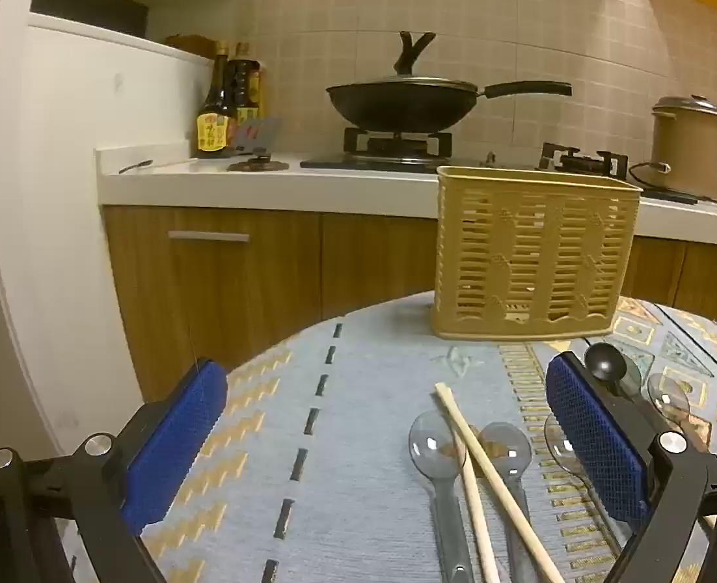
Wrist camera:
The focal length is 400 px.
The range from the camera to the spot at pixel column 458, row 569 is 15.3 cm.
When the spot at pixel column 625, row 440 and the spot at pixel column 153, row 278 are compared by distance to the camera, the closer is the spot at pixel column 625, row 440.
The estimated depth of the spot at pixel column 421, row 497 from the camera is 19.9 cm.
